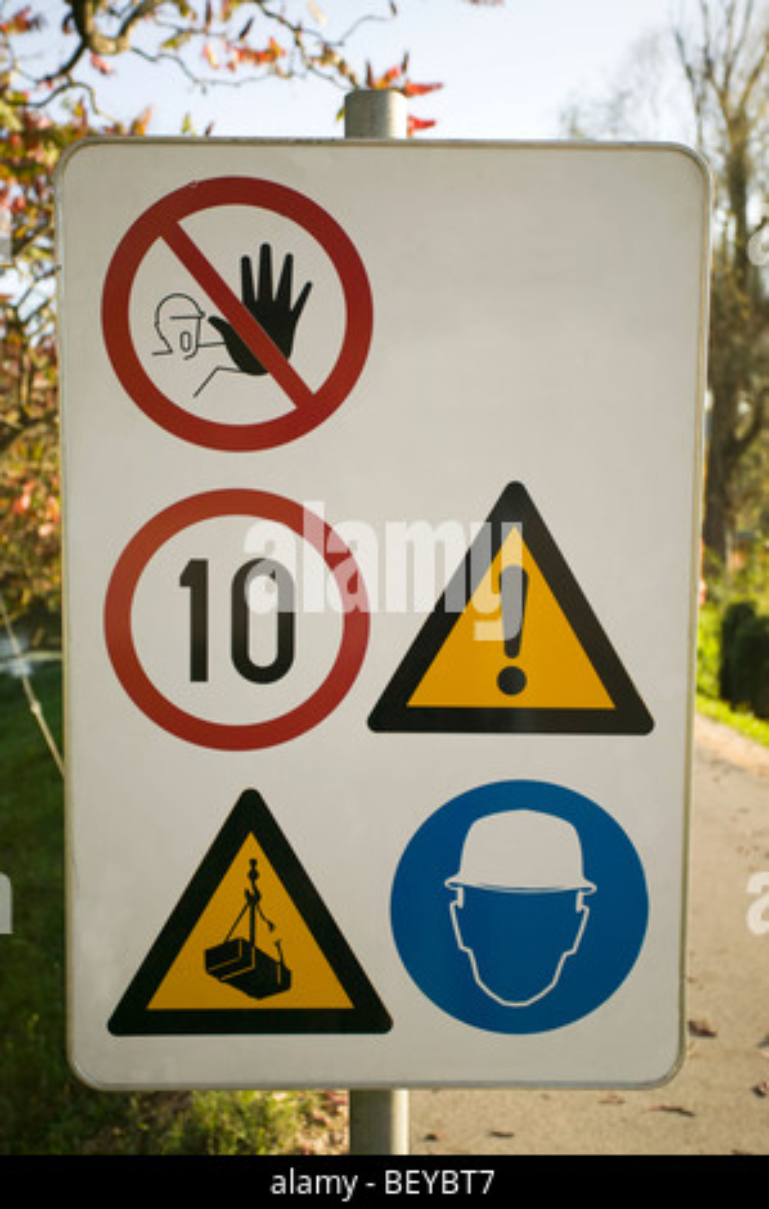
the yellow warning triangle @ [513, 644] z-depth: 1469 millimeters
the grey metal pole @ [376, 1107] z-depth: 1528 millimeters
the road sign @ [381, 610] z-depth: 1456 millimeters
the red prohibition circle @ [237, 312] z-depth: 1447 millimeters
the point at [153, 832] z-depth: 1476 millimeters
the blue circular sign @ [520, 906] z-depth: 1485 millimeters
